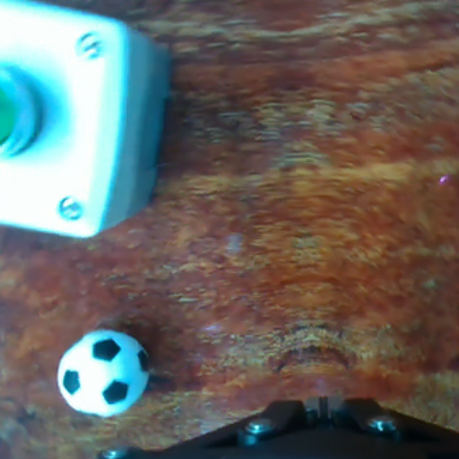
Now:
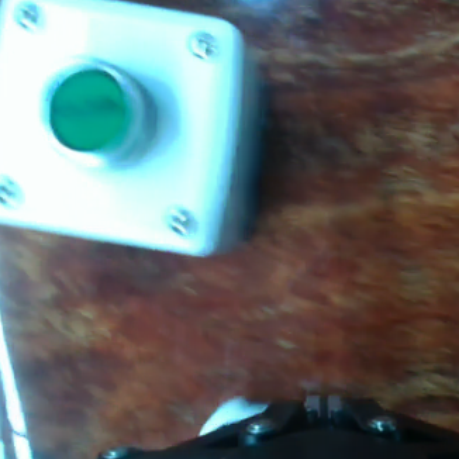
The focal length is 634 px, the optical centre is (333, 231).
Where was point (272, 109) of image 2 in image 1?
[176, 82]
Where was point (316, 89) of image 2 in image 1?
[218, 59]
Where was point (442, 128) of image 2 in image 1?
[341, 107]
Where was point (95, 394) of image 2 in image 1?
[1, 336]
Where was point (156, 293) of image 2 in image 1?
[61, 248]
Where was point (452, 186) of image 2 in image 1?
[346, 161]
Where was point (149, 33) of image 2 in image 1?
[34, 25]
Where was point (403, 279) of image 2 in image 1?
[296, 245]
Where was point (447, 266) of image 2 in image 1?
[337, 235]
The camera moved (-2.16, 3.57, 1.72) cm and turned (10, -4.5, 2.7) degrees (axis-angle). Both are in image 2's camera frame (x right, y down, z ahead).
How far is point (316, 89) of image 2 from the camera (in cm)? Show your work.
In image 1: (218, 59)
Lens distortion: small
With the camera's turn undone = (218, 59) rotated by (-10, 4.5, -2.7) degrees = (267, 179)
Disparity in y = 179 - 89 = 90 px
Pixels from centre = 179 - 231 = -52 px
Depth = (focal length * move down - pixels from centre * move ahead) / disparity = (634 * 3.57 - (-52) * 1.72) / 90 = (2263.38 - (-89.44)) / 90 = 2352.82 / 90 = 26.1 cm
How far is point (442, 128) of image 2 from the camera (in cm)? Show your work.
In image 1: (341, 107)
Lens distortion: small
With the camera's turn undone = (341, 107) rotated by (-10, 4.5, -2.7) degrees = (387, 218)
Disparity in y = 218 - 128 = 90 px
Pixels from centre = 218 - 231 = -13 px
Depth = (focal length * move down - pixels from centre * move ahead) / disparity = (634 * 3.57 - (-13) * 1.72) / 90 = (2263.38 - (-22.36)) / 90 = 2285.74 / 90 = 25.4 cm
